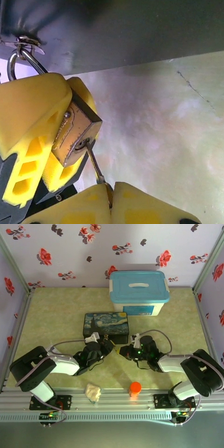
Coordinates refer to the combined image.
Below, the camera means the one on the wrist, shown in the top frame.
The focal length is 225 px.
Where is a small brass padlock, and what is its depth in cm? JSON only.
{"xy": [74, 133], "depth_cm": 9.7}
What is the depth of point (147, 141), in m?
0.188
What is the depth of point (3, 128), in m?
0.087
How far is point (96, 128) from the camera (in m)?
0.099
